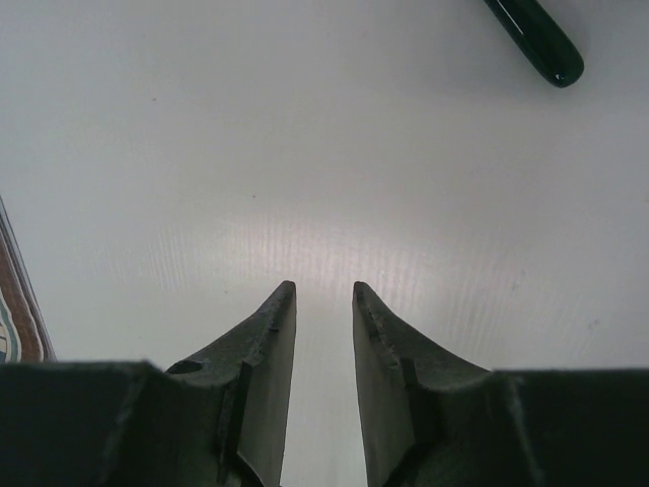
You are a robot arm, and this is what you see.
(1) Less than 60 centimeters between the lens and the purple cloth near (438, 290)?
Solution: This image doesn't seem to have a purple cloth in it.
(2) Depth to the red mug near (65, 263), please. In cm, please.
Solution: I can't tell, because I don't see any red mug.
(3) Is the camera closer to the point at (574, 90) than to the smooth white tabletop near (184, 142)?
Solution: yes
